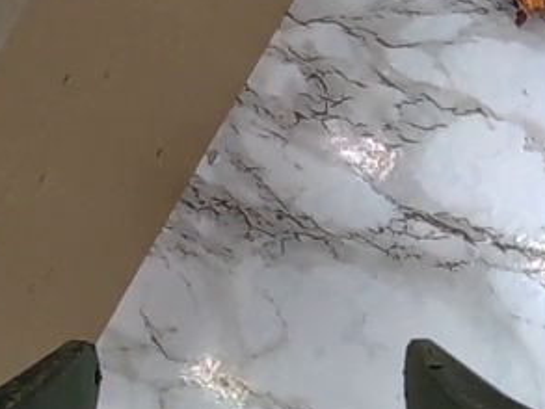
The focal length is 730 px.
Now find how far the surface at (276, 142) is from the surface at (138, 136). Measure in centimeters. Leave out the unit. 8
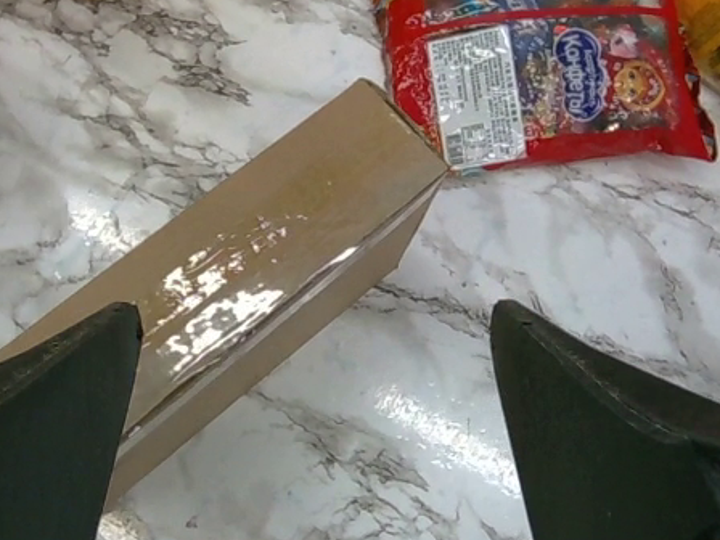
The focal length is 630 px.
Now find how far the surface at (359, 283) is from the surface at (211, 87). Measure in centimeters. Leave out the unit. 22
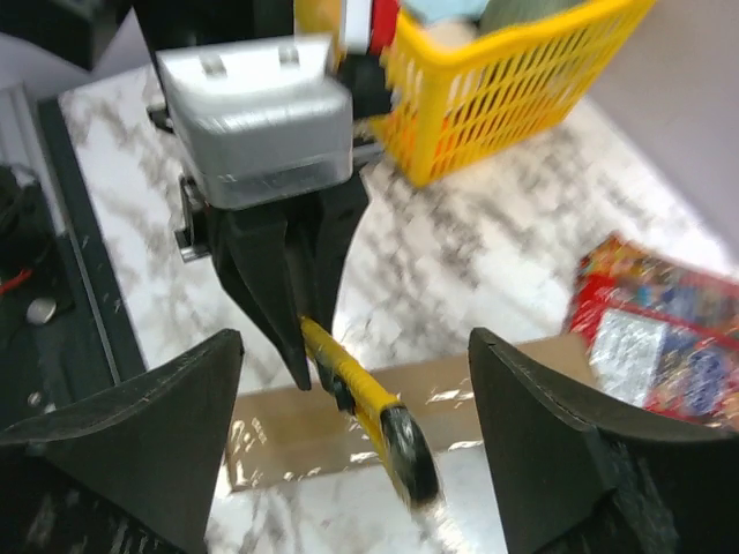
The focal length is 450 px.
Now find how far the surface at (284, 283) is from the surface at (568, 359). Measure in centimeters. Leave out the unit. 23
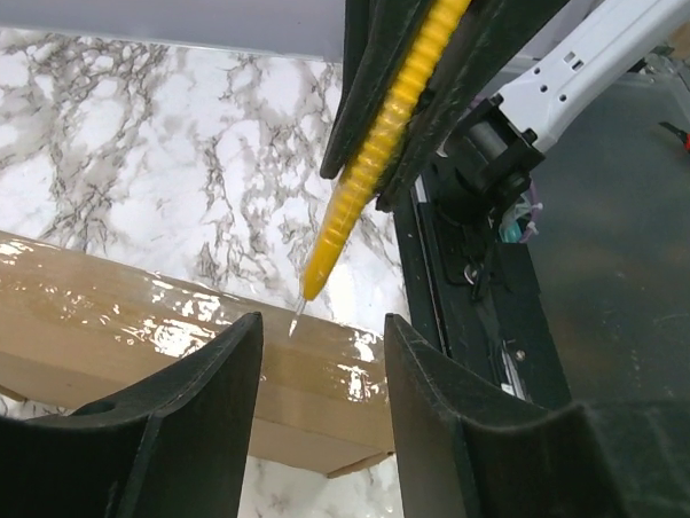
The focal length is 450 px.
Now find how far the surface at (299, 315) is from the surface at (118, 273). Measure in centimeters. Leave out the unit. 10
